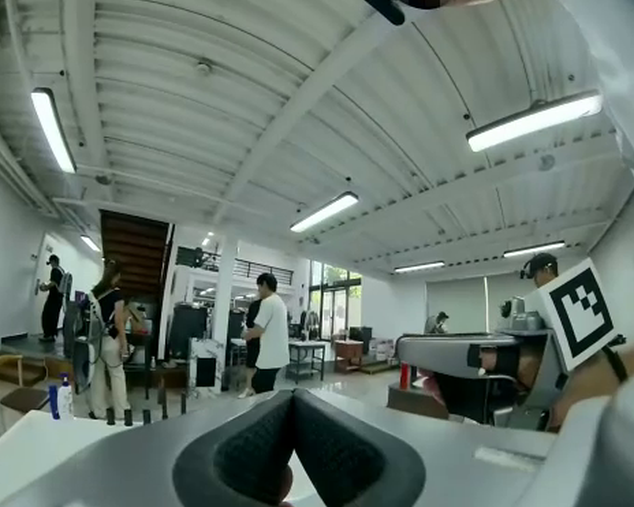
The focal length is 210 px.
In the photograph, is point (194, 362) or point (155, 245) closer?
point (194, 362)

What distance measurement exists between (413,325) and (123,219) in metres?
7.205

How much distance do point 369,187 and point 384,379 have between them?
4.064 meters

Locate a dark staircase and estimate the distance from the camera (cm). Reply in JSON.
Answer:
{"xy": [138, 243], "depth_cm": 305.5}

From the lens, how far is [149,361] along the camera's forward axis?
207.2cm

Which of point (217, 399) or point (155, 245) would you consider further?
point (155, 245)

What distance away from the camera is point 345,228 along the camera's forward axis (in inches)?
141.92

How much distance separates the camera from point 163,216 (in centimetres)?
279.8

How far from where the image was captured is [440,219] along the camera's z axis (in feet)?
10.994

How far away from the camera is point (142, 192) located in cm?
249.1

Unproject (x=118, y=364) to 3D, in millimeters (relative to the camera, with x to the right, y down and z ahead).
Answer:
(-1989, 1037, 1322)

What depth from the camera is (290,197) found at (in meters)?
2.943

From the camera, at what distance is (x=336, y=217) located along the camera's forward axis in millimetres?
3502

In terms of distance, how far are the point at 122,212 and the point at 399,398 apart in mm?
4300

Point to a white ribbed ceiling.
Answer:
[200, 78]

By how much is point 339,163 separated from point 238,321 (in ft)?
9.987

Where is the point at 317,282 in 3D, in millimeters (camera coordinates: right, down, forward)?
(23, 748, 5359)

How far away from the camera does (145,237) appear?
3117mm

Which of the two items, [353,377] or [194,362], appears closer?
[194,362]
